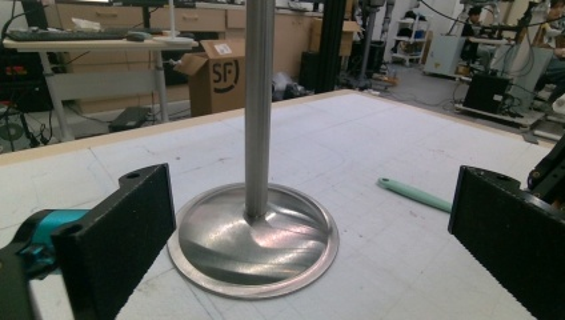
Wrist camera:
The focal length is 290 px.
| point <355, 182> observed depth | 0.4 m |
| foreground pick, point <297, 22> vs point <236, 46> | Point <236, 46> |
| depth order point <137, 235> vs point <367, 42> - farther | Point <367, 42> |
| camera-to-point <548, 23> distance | 3.0 m |
